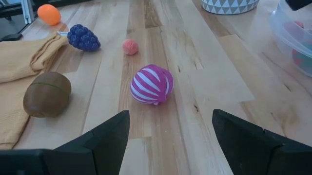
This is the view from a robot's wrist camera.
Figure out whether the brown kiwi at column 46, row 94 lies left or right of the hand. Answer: Left
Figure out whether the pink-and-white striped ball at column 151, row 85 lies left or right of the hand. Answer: Left
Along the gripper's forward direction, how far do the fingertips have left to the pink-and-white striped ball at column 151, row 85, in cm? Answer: About 7 cm
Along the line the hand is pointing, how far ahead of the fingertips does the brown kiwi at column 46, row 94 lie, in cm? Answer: About 9 cm
